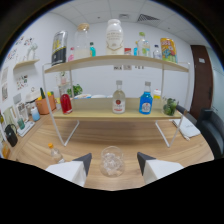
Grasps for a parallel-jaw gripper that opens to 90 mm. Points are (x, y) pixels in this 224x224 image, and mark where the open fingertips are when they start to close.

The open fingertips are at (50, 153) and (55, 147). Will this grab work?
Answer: Yes

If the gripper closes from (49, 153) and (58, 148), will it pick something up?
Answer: Yes

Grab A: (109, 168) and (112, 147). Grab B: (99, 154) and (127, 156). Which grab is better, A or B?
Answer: B

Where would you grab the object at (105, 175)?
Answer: [[97, 163], [127, 162]]

